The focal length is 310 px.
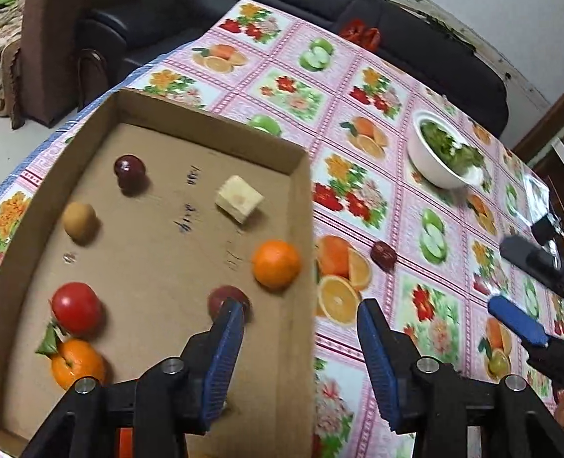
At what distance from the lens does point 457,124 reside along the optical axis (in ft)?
1.692

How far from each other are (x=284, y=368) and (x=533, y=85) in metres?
2.067

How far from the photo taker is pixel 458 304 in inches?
12.31

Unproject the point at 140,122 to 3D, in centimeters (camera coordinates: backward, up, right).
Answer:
(-27.2, 10.5, -14.3)

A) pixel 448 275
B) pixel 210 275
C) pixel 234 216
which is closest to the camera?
pixel 210 275

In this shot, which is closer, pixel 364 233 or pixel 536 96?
pixel 364 233

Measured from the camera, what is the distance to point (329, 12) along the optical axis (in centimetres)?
115.2

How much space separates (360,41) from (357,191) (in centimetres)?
111.4

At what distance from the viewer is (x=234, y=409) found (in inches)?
7.00

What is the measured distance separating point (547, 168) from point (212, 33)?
158.1 cm

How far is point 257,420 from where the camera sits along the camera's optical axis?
0.587ft

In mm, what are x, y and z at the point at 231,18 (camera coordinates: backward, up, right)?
(-430, 357, -91)

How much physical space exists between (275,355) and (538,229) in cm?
63.3

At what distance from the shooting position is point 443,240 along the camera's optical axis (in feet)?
1.191

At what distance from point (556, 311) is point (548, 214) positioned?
219 millimetres

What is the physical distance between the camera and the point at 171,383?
7.0 centimetres

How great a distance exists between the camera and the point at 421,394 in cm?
6.7

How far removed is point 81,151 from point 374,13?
1.428 meters

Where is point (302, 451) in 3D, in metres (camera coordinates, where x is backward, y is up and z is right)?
(-0.148, -0.133, 0.010)

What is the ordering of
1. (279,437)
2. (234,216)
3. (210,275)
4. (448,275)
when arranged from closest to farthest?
1. (279,437)
2. (210,275)
3. (234,216)
4. (448,275)

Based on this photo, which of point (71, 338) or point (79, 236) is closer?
point (71, 338)

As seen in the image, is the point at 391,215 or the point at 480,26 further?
the point at 480,26

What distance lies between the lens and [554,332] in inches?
13.92
